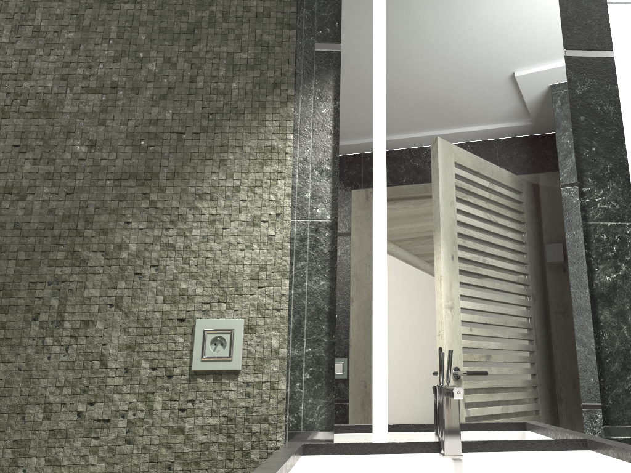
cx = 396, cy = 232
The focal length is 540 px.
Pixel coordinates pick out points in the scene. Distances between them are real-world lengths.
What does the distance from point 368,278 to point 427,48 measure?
0.72m

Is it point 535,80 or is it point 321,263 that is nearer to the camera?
point 321,263

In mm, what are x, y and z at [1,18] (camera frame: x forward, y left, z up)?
(1606, 1176, 638)

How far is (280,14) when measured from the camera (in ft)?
5.47

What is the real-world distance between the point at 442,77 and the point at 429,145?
0.22 meters

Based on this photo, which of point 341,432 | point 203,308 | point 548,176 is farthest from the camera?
point 548,176

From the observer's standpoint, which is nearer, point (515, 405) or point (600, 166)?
point (515, 405)

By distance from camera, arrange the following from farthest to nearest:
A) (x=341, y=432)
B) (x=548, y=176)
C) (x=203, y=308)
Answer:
(x=548, y=176), (x=203, y=308), (x=341, y=432)

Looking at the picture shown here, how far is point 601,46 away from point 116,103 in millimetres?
1483

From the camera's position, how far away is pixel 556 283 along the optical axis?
1451 mm

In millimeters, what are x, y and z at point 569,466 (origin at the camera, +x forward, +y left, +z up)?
(1214, -390, -528)

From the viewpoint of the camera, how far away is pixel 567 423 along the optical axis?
53.4 inches

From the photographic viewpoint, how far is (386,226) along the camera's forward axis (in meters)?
1.46

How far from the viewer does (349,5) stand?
1.64 meters

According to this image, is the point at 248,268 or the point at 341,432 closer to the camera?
the point at 341,432

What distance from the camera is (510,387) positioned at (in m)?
1.37

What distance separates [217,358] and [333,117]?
746 mm

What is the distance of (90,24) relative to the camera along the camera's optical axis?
1619mm

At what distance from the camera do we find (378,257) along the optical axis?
144 cm

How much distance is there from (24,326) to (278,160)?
778 mm

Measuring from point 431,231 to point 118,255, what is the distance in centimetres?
84

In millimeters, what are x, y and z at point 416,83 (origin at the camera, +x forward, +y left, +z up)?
(1584, -61, 439)

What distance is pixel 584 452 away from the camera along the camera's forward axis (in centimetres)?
130
